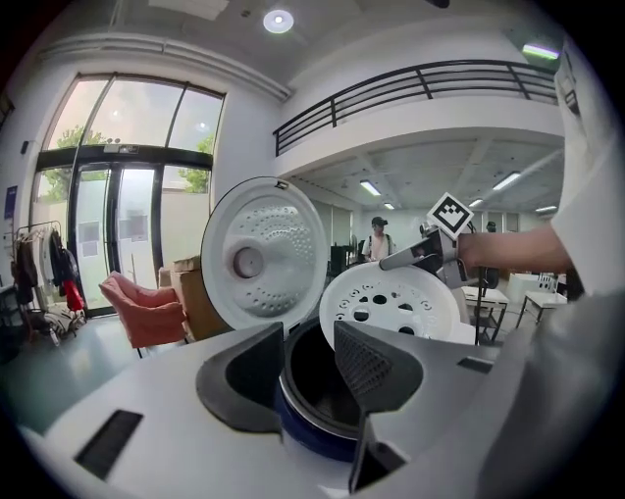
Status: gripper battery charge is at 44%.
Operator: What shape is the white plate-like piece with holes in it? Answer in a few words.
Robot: Round, like a disc.
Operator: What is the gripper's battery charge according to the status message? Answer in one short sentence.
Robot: The gripper's battery charge is 44%.
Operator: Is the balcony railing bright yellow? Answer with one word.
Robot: No
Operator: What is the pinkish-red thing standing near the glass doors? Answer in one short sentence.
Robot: It is an armchair.
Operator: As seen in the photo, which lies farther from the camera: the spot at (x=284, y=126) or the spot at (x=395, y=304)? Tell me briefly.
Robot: The spot at (x=284, y=126) sits farther back.
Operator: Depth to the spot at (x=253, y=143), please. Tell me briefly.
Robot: Around 267 cm.
